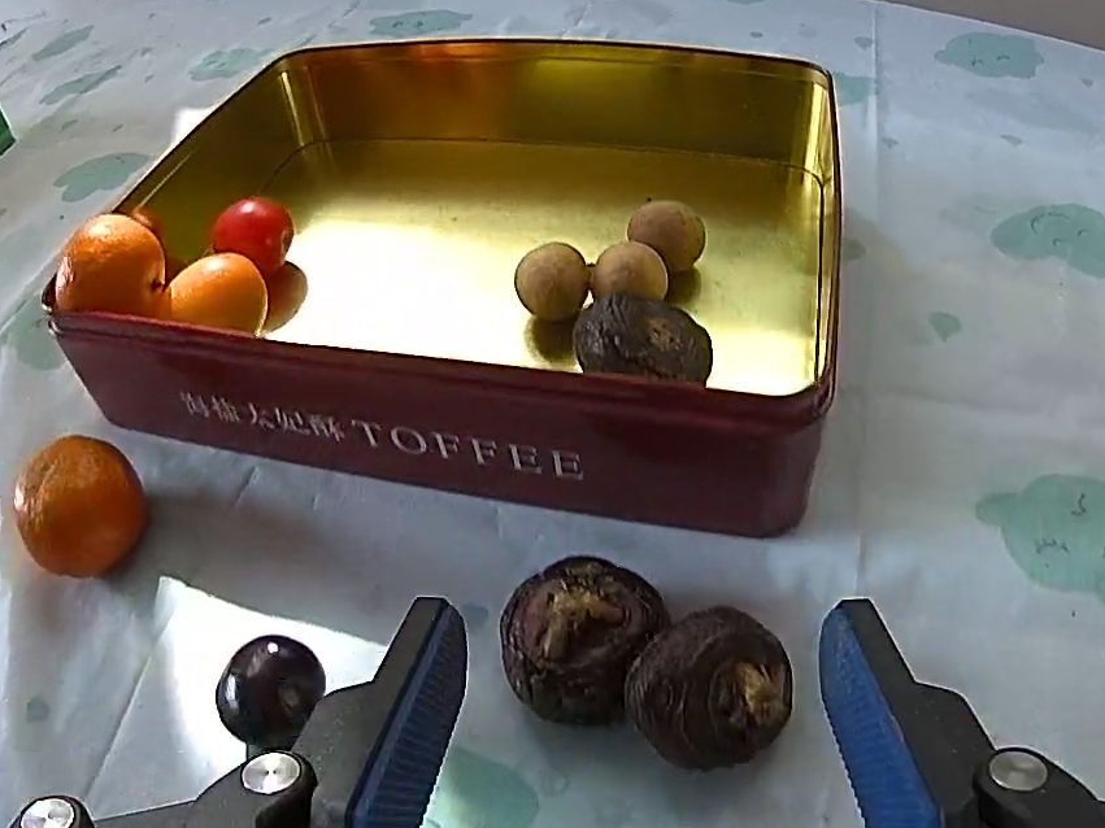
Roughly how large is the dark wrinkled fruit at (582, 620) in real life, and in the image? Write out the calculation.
Actual size ≈ 3.6 cm
Endpoints: (538, 714), (610, 564)
Size in pixels = √((610 − 538)² + (714 − 564)²) = 166 px
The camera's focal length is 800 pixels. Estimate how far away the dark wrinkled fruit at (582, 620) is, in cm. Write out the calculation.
Depth = focal length × actual size ÷ size in pixels = 800 × 3.6 ÷ 166 = 17.3 cm
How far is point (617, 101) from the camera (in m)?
0.305
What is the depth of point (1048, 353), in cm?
24.2
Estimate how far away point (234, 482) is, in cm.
21.3
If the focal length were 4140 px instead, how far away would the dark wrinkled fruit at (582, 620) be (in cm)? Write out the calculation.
Depth = focal length × actual size ÷ size in pixels = 4140 × 3.6 ÷ 166 = 89.8 cm
